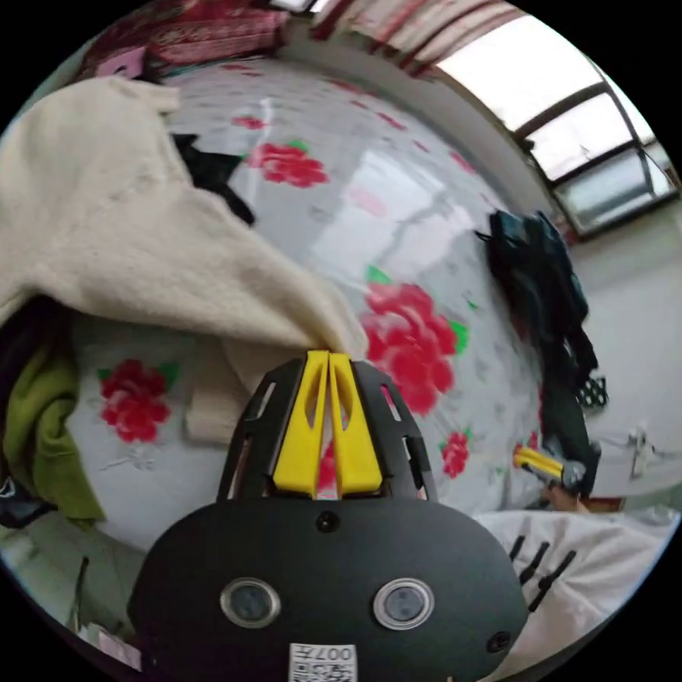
pixel [366, 484] observed depth (centimeters): 5.9
which nearer pixel [379, 481] vs pixel [284, 174]: pixel [379, 481]
pixel [387, 474] observed depth (centimeters): 6.1
camera depth of pixel [459, 519] (centimeters): 4.2
depth to pixel [300, 259] (centimeters): 22.4
viewer distance to pixel [152, 389] (centimeters): 13.9
